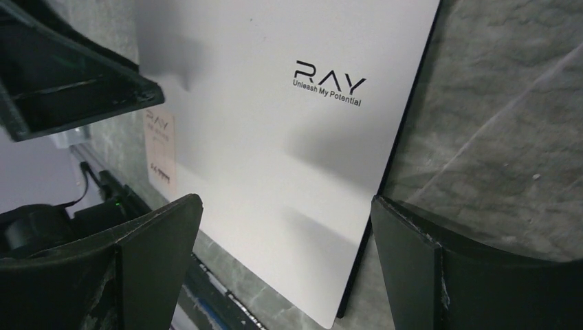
1. Of pixel (263, 280) and pixel (527, 49), which sits deeper in the scene? Tell me briefly.
Of pixel (263, 280) and pixel (527, 49), the more distant from the viewpoint is pixel (263, 280).
2. Of pixel (130, 75) and pixel (159, 240), which sits deeper in the scene? Tell me briefly.
Of pixel (130, 75) and pixel (159, 240), the more distant from the viewpoint is pixel (130, 75).
3. Of pixel (162, 315) and pixel (252, 76), which sits deeper in the scene? Tell me briefly.
Of pixel (162, 315) and pixel (252, 76), the more distant from the viewpoint is pixel (252, 76).
4. What's the 3D distance pixel (263, 280) to pixel (170, 175)? Tell me briefly.
Pixel (263, 280) and pixel (170, 175) sit about 13.2 cm from each other.
5. need distance pixel (162, 315) to pixel (527, 49)
Tell me briefly.
As the crow flies, pixel (162, 315) to pixel (527, 49) is 16.2 cm.
6. How far away does pixel (170, 175) sit from the point where this was shot? Tell me briefly.
From the viewpoint of this photo, pixel (170, 175) is 28.5 cm away.
7. Can you estimate how far pixel (130, 75) is from pixel (252, 76)? Tell me briefly.
Pixel (252, 76) and pixel (130, 75) sit about 8.5 cm from each other.
